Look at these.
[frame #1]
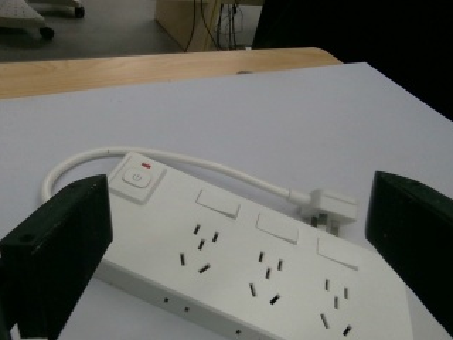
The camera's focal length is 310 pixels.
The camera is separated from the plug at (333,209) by 0.235 m.
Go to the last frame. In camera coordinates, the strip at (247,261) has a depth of 0.190 m.
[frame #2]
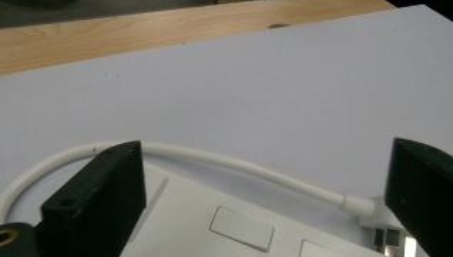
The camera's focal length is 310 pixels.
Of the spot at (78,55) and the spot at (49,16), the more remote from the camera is the spot at (49,16).
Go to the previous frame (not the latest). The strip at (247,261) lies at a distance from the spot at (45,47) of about 1.692 m.
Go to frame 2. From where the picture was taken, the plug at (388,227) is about 0.163 m away.
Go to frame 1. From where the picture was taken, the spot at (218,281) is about 0.175 m away.
